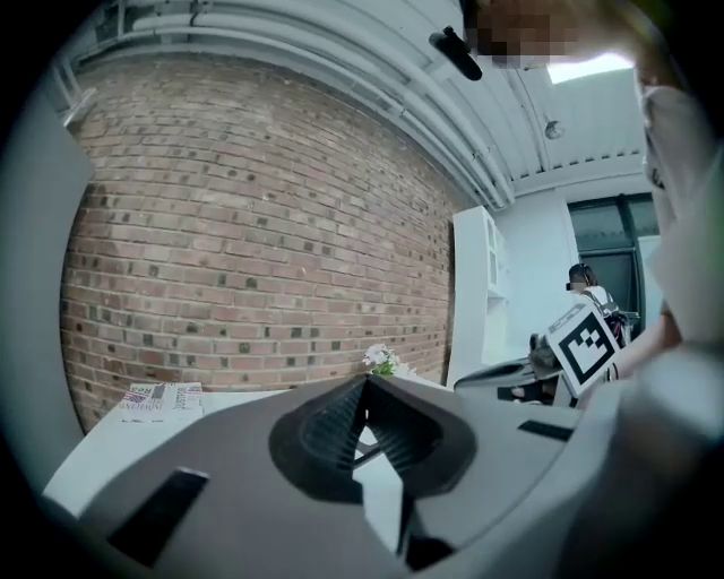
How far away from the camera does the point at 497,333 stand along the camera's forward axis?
4.637 feet

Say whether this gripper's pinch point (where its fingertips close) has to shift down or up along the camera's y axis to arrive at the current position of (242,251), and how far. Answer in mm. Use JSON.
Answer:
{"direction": "up", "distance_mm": 192}

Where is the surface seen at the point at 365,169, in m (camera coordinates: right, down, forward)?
(0.019, -0.697, 0.862)

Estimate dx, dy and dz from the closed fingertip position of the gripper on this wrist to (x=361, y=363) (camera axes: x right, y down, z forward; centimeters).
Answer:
(-1.4, 31.4, 69.7)

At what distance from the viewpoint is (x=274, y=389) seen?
0.57 metres

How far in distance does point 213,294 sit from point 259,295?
16.5 cm

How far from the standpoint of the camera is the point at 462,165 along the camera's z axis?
1.35 metres

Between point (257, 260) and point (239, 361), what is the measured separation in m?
0.38

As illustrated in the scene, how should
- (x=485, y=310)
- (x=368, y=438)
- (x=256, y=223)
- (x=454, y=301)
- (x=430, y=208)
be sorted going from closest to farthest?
(x=368, y=438) → (x=256, y=223) → (x=485, y=310) → (x=430, y=208) → (x=454, y=301)

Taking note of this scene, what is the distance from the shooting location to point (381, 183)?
92.5 centimetres

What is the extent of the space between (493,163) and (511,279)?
4.309ft

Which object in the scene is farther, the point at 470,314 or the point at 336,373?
the point at 470,314

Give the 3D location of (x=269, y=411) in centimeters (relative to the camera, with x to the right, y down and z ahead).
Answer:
(-4.1, 5.4, 6.1)

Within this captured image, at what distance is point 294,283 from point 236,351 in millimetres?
333

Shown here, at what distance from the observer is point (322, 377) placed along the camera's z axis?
69.1cm

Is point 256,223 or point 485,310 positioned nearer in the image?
point 256,223

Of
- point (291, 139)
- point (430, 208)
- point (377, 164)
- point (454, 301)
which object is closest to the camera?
point (291, 139)

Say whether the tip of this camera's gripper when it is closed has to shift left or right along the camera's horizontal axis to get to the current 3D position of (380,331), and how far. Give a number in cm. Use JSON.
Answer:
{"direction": "right", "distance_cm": 8.7}

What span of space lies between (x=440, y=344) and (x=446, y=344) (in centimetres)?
9.1

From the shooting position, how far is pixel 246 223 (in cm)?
54.0

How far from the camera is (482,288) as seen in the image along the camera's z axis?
1057 mm

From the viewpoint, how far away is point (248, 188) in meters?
0.54

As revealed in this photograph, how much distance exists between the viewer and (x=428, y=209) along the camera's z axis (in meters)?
1.18

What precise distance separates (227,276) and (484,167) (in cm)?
233.3

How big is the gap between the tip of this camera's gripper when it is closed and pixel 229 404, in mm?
610

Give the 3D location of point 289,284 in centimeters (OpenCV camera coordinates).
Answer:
(-28.5, -2.1, 63.1)

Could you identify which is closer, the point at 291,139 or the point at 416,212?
the point at 291,139
